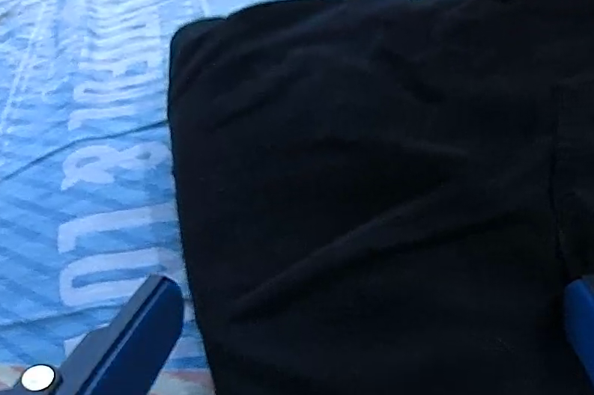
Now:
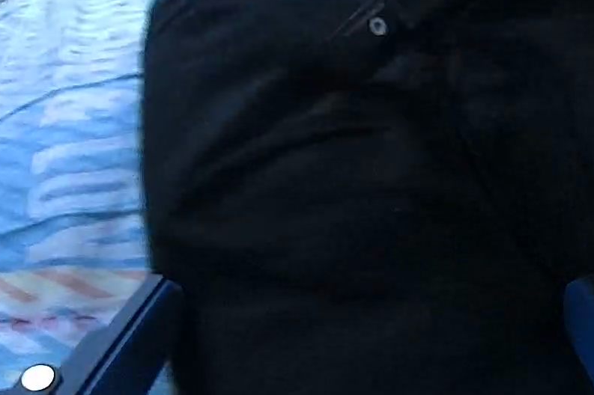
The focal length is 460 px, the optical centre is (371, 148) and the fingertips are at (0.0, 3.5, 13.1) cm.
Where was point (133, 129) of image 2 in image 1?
[166, 198]
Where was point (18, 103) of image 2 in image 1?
[31, 154]
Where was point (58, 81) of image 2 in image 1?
[75, 130]
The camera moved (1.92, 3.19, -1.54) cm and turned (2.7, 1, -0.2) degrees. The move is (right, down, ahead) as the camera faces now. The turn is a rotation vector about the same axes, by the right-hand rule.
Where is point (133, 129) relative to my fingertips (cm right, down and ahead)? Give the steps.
In image 1: (166, 198)
Lens distortion: large, but it mostly cancels out here
Corrected for the turn = (166, 198) rotated by (-2.7, -1, 0.2) degrees = (155, 220)
Shift in y = 220 - 129 = 91 px
Pixels from centre = 220 - 148 = 72 px
Depth = (focal length · move down - pixels from centre · move ahead) / shift = (460 · 3.19 - 72 · (-1.54)) / 91 = (1467.4 - (-110.88)) / 91 = 1578.28 / 91 = 17.3 cm
Right of the camera ≈ -9.8 cm
Down from the camera ≈ -0.8 cm
From the fingertips = (right, down, depth) - fingertips = (-9.8, -0.8, 17.3) - (0.0, 3.5, 13.1) = (-9.8, -4.3, 4.2) cm
Between the fingers? no
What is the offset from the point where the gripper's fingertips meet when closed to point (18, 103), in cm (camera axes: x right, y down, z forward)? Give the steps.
In image 1: (31, 154)
Lens distortion: too large to triangulate
Estimated depth ≈ 17.6 cm
Right of the camera ≈ -17.4 cm
Down from the camera ≈ -2.2 cm
From the fingertips = (right, down, depth) - fingertips = (-17.4, -2.2, 17.6) - (0.0, 3.5, 13.1) = (-17.4, -5.7, 4.5) cm
Between the fingers? no
